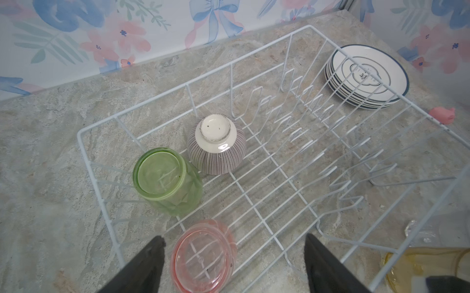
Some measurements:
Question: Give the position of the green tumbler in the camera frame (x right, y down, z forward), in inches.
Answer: (-3.2, 1.2, 7.9)

